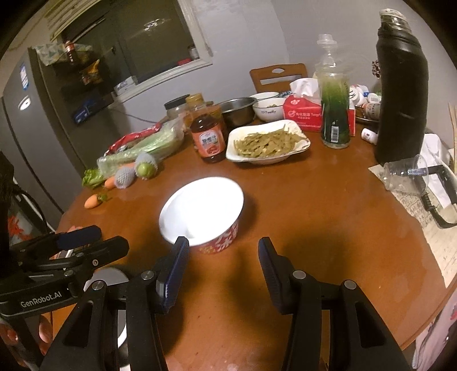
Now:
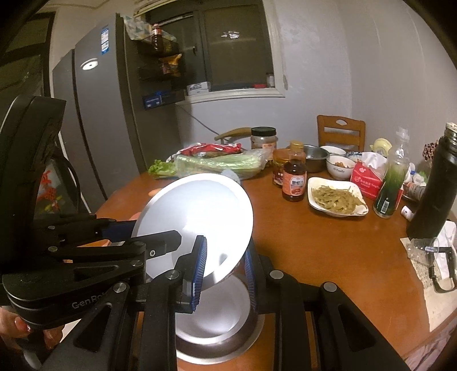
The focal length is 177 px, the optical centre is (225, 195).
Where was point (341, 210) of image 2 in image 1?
[273, 154]
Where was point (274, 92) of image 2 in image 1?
[199, 63]
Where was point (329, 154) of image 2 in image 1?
[257, 100]
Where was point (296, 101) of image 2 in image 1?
[226, 64]
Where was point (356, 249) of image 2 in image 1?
[303, 196]
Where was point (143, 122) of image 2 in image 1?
[79, 137]
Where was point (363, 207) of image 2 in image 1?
[303, 141]
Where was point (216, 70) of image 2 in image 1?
[138, 62]
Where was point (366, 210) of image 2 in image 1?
[306, 143]
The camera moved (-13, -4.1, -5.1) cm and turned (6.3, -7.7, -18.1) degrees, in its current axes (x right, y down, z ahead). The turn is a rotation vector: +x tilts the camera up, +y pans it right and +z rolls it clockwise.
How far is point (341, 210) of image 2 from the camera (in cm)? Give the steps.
In image 1: (273, 154)
Lens distortion: too large to triangulate
Depth by eye ≈ 35.8 cm
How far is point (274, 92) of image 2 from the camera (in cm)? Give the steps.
In image 1: (199, 63)
Lens distortion: too large to triangulate
Depth by eye ≈ 119.0 cm
